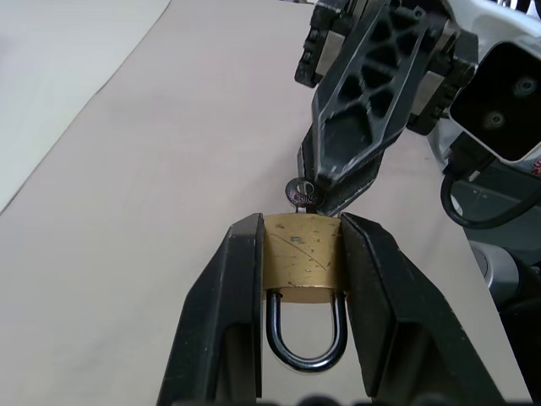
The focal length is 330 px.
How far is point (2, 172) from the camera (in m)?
0.287
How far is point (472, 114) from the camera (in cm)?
14.7
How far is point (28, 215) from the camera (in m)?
0.258
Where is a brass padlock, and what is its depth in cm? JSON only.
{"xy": [303, 254], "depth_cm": 9.3}
